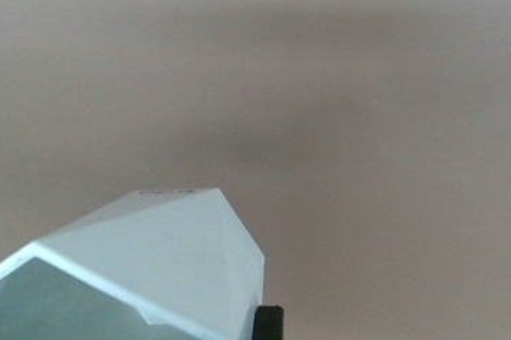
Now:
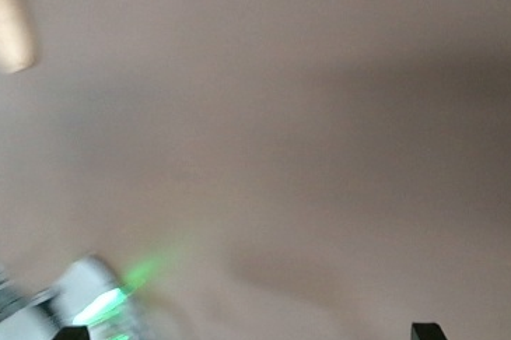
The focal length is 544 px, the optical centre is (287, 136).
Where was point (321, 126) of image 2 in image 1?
[21, 207]
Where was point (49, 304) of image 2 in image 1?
out of view
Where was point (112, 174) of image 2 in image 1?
out of view
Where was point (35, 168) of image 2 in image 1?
out of view
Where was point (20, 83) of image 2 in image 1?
out of view
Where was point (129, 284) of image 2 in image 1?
out of view
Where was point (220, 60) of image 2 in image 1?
out of view
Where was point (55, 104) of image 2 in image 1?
out of view
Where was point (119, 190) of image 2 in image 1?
out of view
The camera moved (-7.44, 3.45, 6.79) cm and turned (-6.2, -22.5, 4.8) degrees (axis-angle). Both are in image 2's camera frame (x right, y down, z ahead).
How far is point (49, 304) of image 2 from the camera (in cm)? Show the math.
Match in image 1: out of view, so can't triangulate
Estimated depth ≈ 107.1 cm
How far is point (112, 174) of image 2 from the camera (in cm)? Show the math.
Match in image 1: out of view, so can't triangulate
Estimated depth ≈ 94.6 cm
